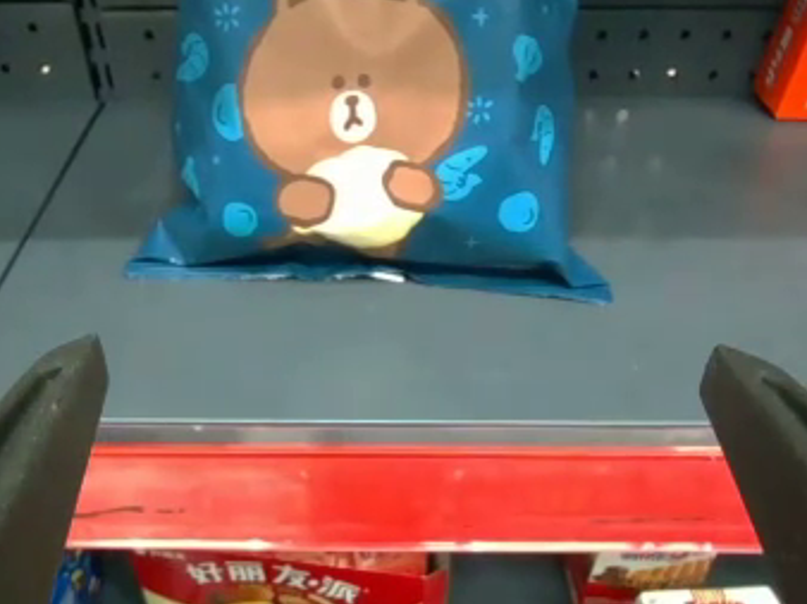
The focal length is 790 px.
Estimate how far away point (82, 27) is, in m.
0.446
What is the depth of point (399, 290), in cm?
31.7
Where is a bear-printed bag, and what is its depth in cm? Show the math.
Position in the image: (376, 111)
Endpoints: (175, 107), (568, 130)
Size in pixels = √((568 - 175)² + (130 - 107)²) = 394 px
Actual size ≈ 14.5 cm
Depth = focal length × actual size / size in pixels = 790 × 14.5 / 394 = 29.1 cm
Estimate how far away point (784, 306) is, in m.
0.313
